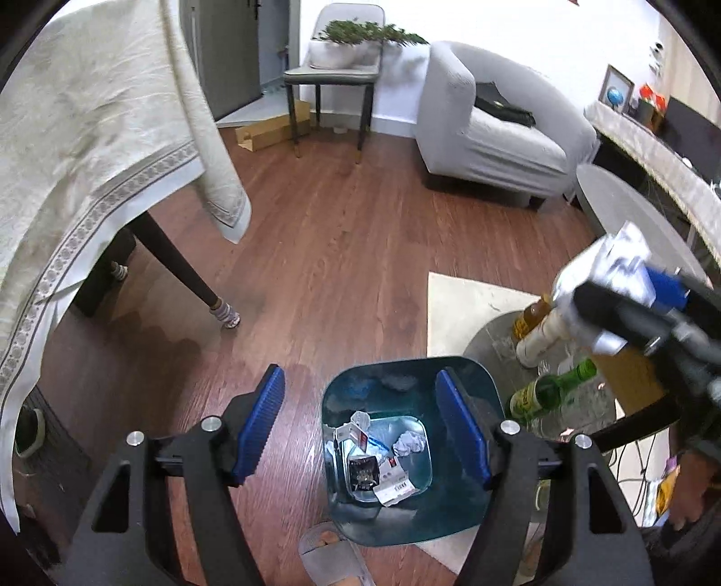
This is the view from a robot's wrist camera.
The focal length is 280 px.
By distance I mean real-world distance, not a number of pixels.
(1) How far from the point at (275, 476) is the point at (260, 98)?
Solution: Just about 281.4cm.
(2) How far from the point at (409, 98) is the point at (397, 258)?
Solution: Just about 110.6cm.
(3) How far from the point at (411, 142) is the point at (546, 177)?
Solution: Just about 80.8cm.
